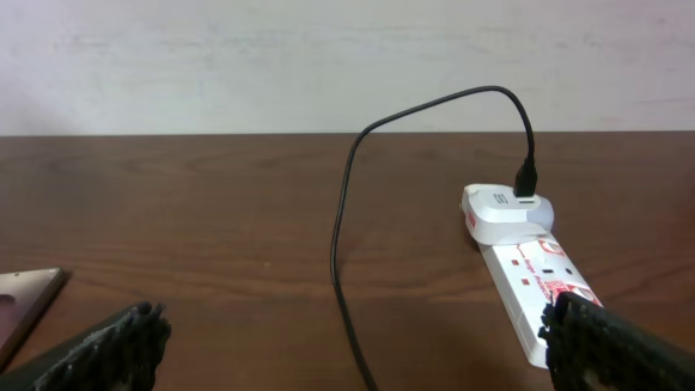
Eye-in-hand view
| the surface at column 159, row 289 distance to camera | 13 inches. |
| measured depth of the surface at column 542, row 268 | 12 inches. |
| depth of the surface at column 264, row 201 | 18 inches. |
